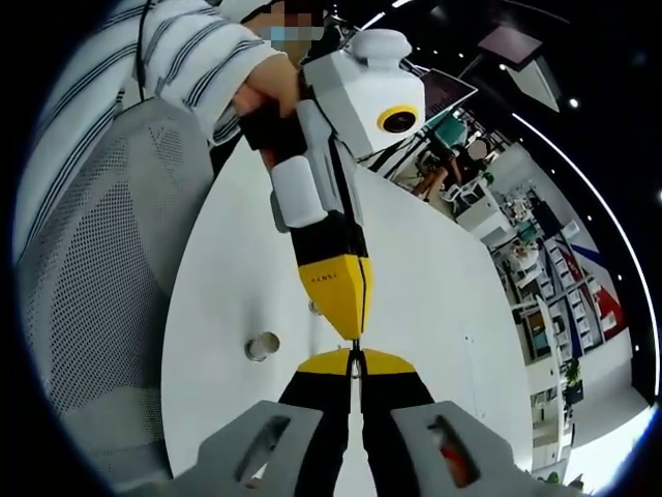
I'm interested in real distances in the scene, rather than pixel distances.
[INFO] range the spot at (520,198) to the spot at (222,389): 220 in
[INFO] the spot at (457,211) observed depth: 132 in
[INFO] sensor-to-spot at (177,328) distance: 7 in
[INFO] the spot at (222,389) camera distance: 7 in
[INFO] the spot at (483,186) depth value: 119 in
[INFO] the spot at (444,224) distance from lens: 29 in
